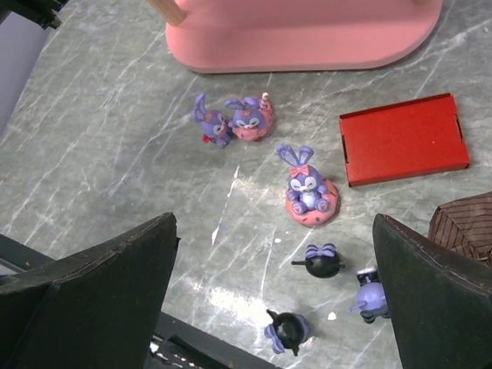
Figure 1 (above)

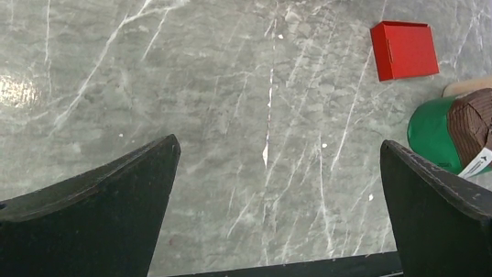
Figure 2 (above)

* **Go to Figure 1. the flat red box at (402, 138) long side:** 5 inches
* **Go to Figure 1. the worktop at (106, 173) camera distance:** 21 inches
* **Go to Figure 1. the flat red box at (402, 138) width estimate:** 3 inches
